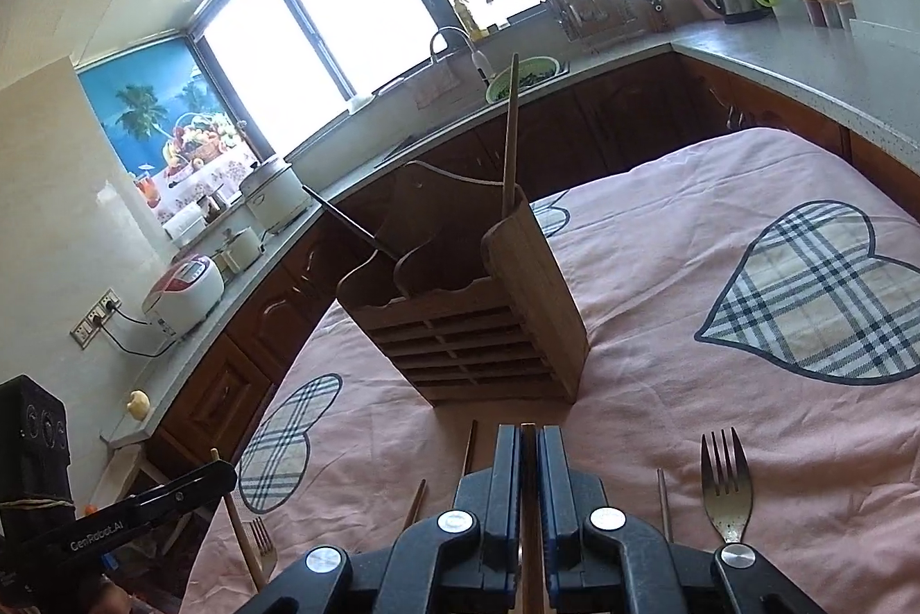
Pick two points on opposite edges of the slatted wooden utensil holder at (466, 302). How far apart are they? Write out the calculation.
True span ≈ 17.8 cm
Opposite edges: (403, 167), (495, 399)
Span in the image = sqrt((495 - 403)^2 + (399 - 167)^2) = 250 px
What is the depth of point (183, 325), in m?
1.073
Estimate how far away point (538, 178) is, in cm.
145.0
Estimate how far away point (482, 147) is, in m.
1.387
